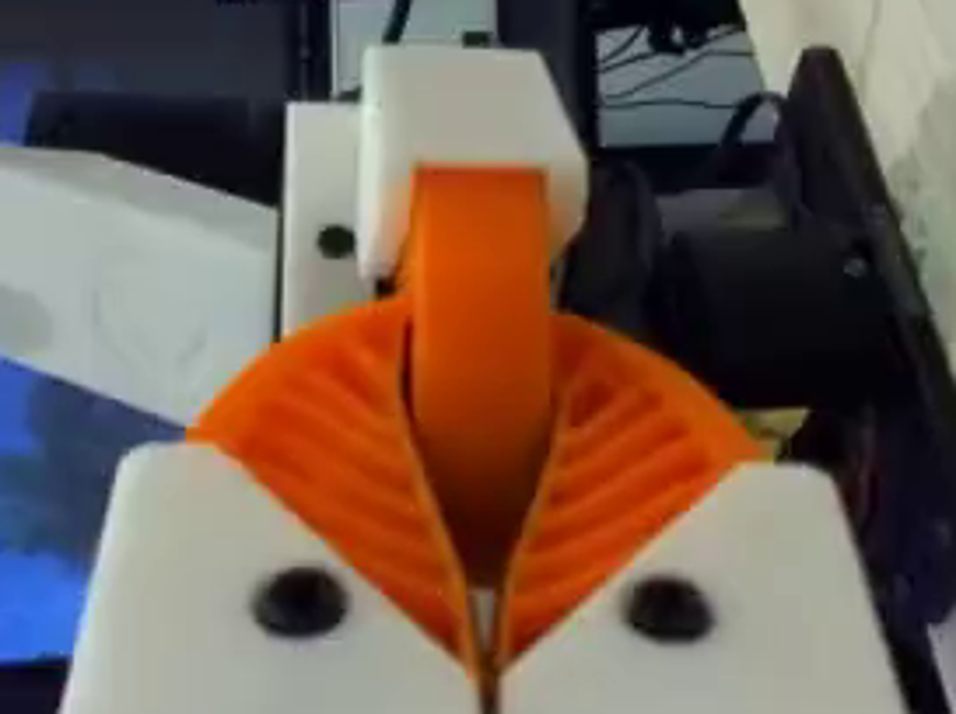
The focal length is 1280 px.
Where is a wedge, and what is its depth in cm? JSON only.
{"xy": [485, 327], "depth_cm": 17.3}
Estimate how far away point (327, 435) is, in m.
0.17
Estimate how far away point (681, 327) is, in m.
0.41
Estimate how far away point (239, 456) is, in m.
0.16
